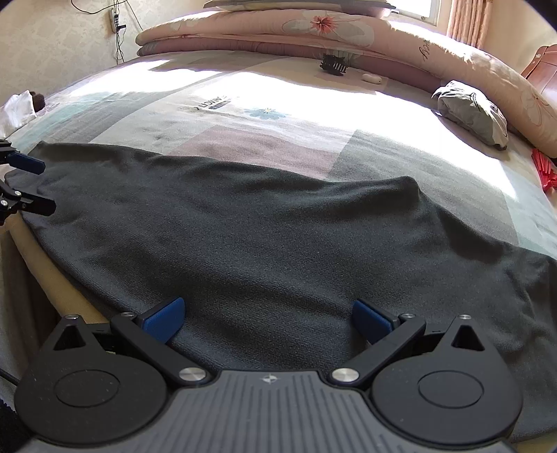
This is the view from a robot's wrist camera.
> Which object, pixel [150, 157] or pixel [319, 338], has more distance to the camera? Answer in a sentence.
Pixel [150, 157] is the more distant one.
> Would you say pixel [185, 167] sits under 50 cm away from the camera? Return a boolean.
true
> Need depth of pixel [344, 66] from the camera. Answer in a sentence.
That's 57.3 cm.
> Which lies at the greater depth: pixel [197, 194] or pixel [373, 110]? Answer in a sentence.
Pixel [373, 110] is further away.
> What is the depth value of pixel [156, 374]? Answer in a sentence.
The camera is 5.5 cm from pixel [156, 374].
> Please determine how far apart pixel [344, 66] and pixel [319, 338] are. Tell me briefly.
Straight line: 70.8 cm.
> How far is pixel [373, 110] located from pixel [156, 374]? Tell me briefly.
Somewhere around 48.4 cm.
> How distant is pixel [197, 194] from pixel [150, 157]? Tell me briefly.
About 9.1 cm apart.
